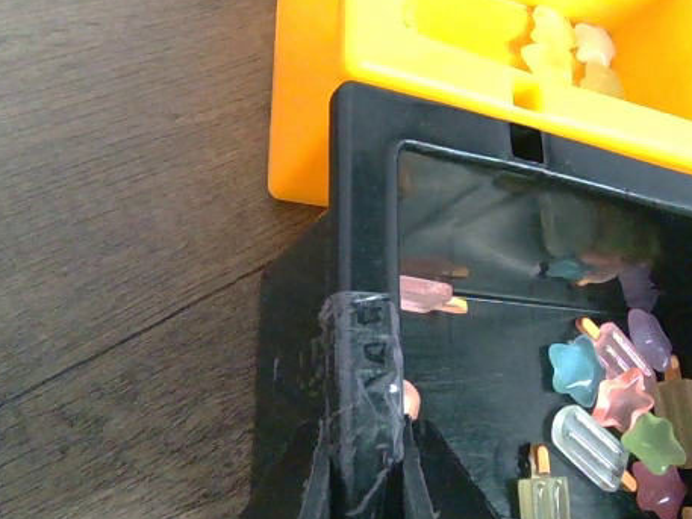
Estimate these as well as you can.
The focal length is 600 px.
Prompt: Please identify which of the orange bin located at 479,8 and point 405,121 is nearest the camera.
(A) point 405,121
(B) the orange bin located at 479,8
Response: (A) point 405,121

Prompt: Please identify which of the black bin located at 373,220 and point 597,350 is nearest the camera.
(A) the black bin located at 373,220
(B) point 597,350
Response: (A) the black bin located at 373,220

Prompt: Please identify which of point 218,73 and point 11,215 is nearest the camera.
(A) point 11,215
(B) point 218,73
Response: (A) point 11,215

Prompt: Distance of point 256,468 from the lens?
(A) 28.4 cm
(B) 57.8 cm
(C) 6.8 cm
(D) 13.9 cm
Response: (D) 13.9 cm

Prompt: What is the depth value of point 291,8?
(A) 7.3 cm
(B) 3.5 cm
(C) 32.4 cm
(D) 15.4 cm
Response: (D) 15.4 cm

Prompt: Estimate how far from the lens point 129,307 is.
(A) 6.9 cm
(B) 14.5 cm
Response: (B) 14.5 cm

